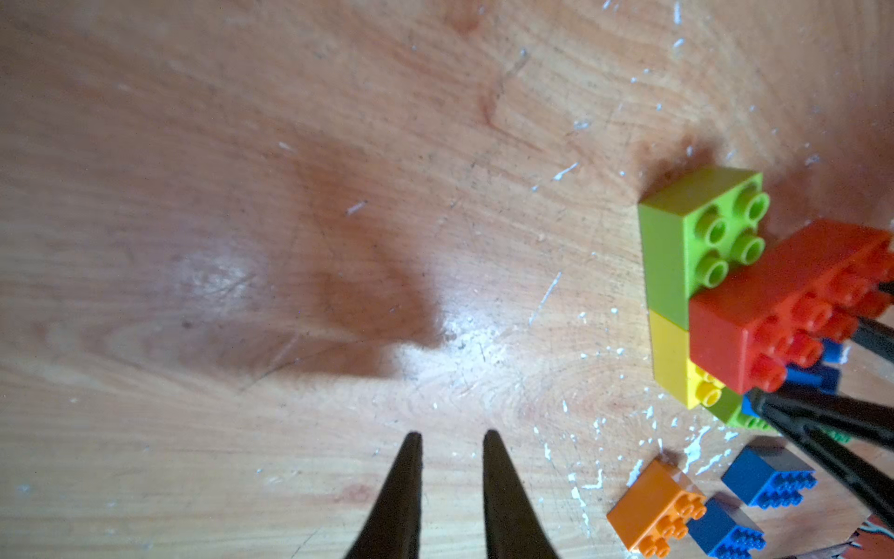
Query: Seen from the wrist camera, if the lime-green studded plastic brick near column 700, row 220 were carried over to a box held by the gripper, which way would the lime-green studded plastic brick near column 700, row 220 move, right or left?
[A] right [B] left
Result: [B] left
Query: To crop the blue two-by-four plastic brick near column 724, row 532 out of the photo while keeping the lime-green studded plastic brick near column 700, row 220, which edge should you trim from: top or bottom?
[A] top [B] bottom
Result: [B] bottom
Query: If the rule is 'grab the lime-green studded plastic brick near column 700, row 220 unless it is closer to the camera than the blue two-by-four plastic brick near column 724, row 532', should the lime-green studded plastic brick near column 700, row 220 be grabbed?
[A] yes [B] no
Result: [B] no
Query: If the arm reached for the image centre instead of the blue two-by-four plastic brick near column 724, row 532, which way would it need to shift to reach the blue two-by-four plastic brick near column 724, row 532, left or right?
[A] left [B] right
Result: [B] right
Query: In a right-to-left scan of the image, is the lime-green studded plastic brick near column 700, row 220 met after or before the midpoint?
[A] after [B] before
Result: [B] before
